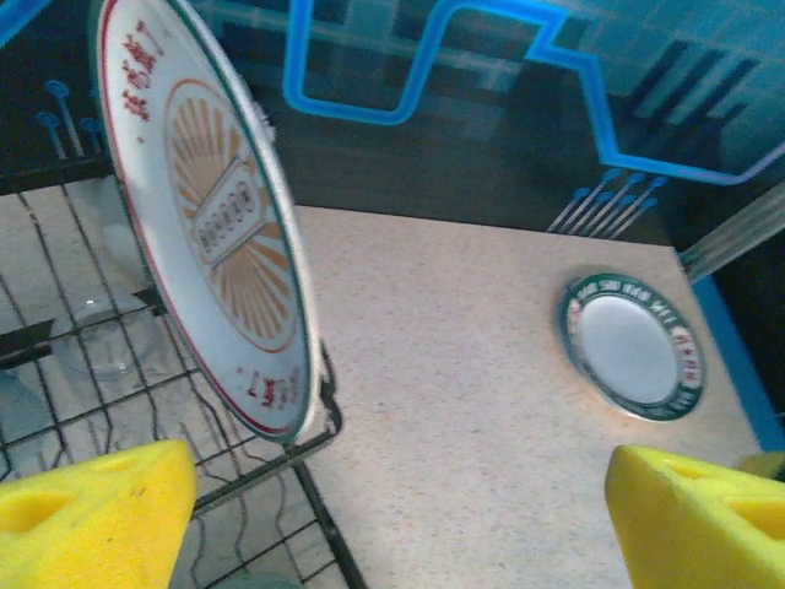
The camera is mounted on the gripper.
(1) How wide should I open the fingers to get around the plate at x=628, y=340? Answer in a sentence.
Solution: My estimate is 20.7 centimetres.
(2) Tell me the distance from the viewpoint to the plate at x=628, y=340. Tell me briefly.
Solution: About 62.8 centimetres.
